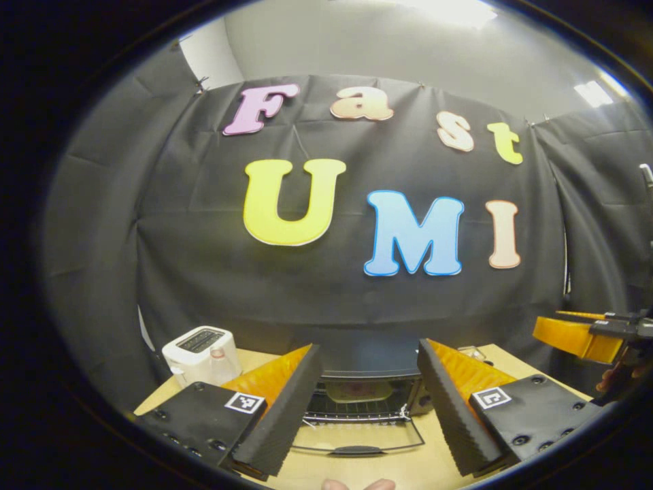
**Depth of the white toaster at x=197, y=350 from the viewer? A rough figure will do. Answer in a sentence.**
The depth is 43 cm.

**Depth of the black electric oven at x=365, y=358 from the viewer? A rough figure will do. Answer in a sentence.**
The depth is 40 cm.

**Depth of the point at x=345, y=109 from the viewer? A rough figure will do. Answer in a sentence.**
The depth is 74 cm.

**Depth of the point at x=381, y=388 from the viewer? A rough figure will do. Answer in a sentence.**
The depth is 42 cm.

**Depth of the point at x=515, y=174 from the viewer? A rough figure will do. Answer in a sentence.**
The depth is 67 cm.

**Depth of the point at x=198, y=239 from the viewer? A rough figure will do. Answer in a sentence.**
The depth is 72 cm.

